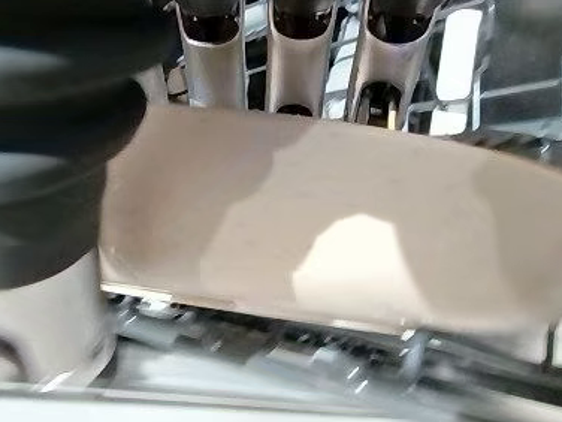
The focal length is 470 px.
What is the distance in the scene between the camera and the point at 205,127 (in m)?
0.114

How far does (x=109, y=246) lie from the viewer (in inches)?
4.18

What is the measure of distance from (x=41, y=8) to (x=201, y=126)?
6.7 cm

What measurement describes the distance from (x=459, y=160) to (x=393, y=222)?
0.067ft

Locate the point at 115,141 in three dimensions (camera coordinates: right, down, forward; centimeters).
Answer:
(-2.3, -1.0, 6.4)

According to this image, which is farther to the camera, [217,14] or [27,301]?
[217,14]

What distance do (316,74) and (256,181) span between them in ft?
0.182

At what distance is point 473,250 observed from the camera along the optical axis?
0.399 ft

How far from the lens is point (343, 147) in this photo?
4.68 inches

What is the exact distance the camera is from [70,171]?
6.0 centimetres

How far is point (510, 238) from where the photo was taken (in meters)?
0.122

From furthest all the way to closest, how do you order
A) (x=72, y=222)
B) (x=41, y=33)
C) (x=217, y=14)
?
1. (x=217, y=14)
2. (x=72, y=222)
3. (x=41, y=33)

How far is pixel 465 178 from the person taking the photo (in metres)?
0.118

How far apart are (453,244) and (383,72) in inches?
2.10

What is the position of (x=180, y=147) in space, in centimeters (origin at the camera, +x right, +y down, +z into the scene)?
(-2.4, -1.5, 11.3)

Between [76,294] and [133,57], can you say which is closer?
[133,57]

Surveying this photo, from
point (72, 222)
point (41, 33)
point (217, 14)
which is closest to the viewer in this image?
point (41, 33)

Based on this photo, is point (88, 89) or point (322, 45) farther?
point (322, 45)

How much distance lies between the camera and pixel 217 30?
0.131m

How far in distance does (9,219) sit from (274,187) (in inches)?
2.66

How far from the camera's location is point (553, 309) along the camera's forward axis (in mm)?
126

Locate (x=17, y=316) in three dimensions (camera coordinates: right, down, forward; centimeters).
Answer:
(-4.9, 2.0, 8.2)

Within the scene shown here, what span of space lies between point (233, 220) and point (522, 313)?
76 millimetres
